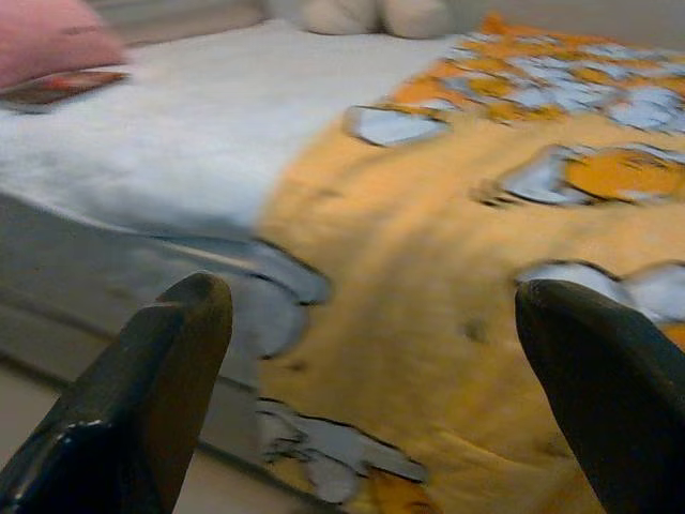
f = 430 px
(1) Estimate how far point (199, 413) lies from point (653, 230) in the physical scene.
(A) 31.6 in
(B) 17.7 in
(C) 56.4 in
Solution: (B) 17.7 in
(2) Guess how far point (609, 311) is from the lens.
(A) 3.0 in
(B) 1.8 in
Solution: (A) 3.0 in
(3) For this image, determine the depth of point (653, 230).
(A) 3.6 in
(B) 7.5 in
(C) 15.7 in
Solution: (C) 15.7 in
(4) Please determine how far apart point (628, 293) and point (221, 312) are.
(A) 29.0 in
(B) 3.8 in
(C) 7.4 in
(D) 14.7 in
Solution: (D) 14.7 in
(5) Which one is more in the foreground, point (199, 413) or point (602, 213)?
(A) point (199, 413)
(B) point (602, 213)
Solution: (A) point (199, 413)
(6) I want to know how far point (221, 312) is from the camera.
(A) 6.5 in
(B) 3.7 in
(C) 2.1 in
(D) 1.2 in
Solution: (B) 3.7 in
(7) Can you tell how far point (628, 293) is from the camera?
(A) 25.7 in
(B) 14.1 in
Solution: (B) 14.1 in
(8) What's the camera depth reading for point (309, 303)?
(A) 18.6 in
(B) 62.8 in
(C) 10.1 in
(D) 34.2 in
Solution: (A) 18.6 in
